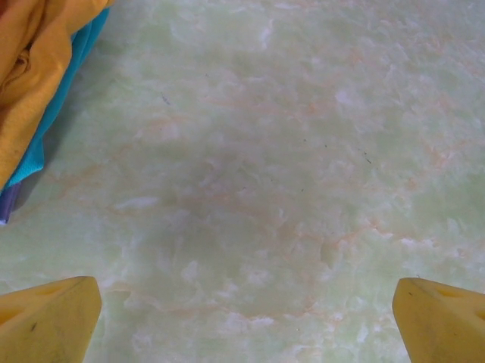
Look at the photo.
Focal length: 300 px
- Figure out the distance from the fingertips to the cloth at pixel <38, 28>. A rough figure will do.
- 19 cm
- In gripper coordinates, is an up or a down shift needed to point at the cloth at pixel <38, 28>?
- up
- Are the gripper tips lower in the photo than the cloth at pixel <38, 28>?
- yes
